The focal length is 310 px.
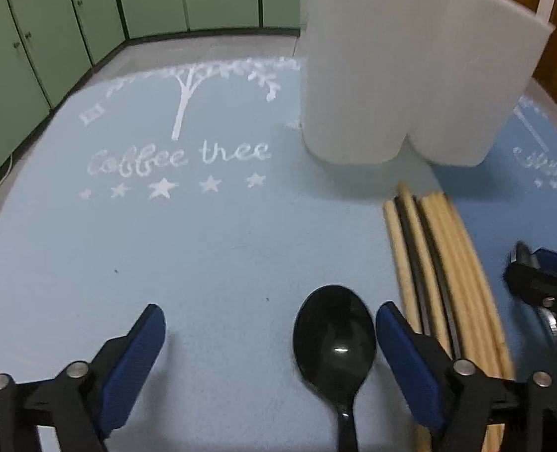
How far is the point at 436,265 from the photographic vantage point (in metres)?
0.142

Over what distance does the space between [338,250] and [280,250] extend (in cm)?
2.9

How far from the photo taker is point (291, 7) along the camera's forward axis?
1.426 metres

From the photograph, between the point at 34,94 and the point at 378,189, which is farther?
the point at 34,94

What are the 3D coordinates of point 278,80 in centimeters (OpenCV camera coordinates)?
(0.1, -12.6, 24.3)

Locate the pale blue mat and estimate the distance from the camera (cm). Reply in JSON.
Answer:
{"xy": [170, 257], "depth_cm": 14.7}

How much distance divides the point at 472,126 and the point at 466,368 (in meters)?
0.154

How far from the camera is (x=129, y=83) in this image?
25.0cm

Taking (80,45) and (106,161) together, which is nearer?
(106,161)

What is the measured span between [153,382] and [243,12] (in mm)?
1910

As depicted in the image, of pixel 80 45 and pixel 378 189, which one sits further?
pixel 80 45

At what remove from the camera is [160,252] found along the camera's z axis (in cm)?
14.8

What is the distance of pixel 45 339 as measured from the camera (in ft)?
0.381

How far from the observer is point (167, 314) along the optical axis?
13.0cm

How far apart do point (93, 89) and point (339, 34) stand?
26.5cm

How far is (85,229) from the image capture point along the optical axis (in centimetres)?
15.6

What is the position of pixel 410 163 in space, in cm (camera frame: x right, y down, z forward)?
(8.9, -4.2, 18.7)

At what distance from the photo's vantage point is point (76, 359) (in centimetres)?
11.3

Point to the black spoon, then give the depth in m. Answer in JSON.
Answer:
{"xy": [335, 349], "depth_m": 0.108}

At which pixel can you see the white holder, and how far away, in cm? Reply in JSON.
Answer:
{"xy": [399, 68], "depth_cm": 12.7}
